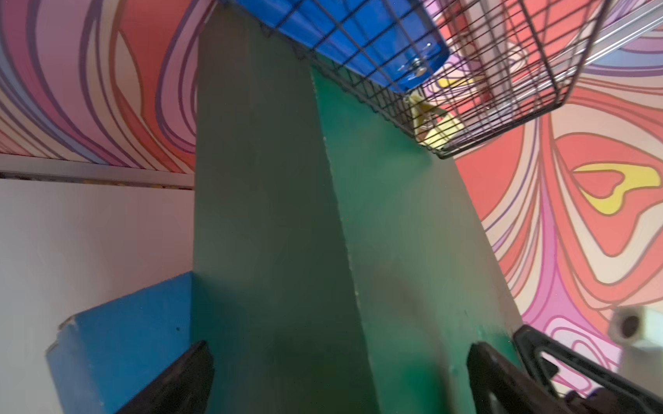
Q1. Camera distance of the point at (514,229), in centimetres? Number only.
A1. 53.4

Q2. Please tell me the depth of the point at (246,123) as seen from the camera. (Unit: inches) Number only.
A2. 5.4

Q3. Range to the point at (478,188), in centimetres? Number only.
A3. 57.9

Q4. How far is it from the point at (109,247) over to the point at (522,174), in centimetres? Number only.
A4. 70.4

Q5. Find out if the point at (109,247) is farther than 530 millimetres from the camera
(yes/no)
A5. No.

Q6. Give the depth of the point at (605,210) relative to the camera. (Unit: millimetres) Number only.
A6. 449

